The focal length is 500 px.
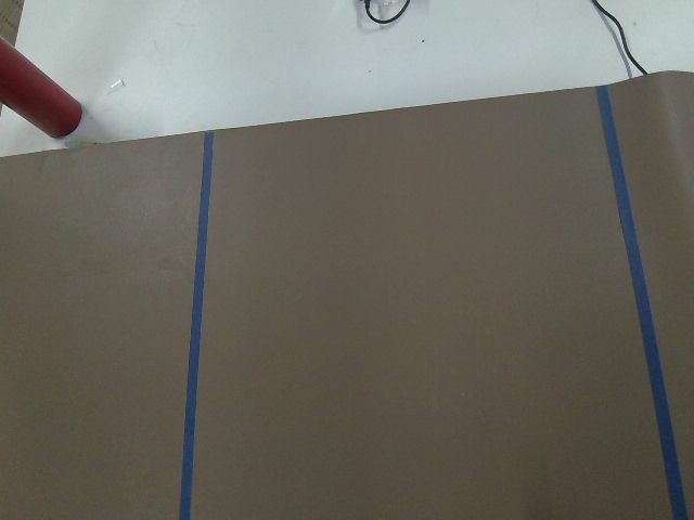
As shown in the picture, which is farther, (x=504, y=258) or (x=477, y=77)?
(x=477, y=77)

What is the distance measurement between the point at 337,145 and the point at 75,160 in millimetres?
306

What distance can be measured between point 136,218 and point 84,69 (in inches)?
14.19

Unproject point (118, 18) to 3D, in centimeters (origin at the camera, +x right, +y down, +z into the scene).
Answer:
(-34.8, -37.2, 76.5)

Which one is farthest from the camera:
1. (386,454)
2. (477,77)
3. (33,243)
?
(477,77)

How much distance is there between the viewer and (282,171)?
0.523m

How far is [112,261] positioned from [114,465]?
0.202 metres

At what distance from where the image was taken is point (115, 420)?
48.1 cm

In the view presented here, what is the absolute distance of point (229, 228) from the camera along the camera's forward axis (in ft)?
1.693

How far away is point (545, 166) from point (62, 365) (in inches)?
20.20

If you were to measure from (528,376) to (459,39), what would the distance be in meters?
0.442

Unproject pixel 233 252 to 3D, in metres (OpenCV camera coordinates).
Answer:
(-0.114, -0.010, 0.507)

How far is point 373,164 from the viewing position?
50.6 cm

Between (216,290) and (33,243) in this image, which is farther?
(33,243)

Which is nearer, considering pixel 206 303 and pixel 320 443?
pixel 320 443

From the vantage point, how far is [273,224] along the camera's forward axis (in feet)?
1.666

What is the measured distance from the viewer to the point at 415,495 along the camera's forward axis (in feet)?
1.368

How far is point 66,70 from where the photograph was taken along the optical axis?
2.479 ft

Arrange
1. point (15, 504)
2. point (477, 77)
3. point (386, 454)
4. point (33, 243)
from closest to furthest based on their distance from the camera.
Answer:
point (386, 454) < point (15, 504) < point (33, 243) < point (477, 77)

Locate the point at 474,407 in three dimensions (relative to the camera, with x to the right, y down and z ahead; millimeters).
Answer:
(107, 123, 427)

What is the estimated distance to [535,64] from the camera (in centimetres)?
61.9

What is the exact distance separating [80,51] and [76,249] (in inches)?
15.47

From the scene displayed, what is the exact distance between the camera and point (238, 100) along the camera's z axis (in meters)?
0.684
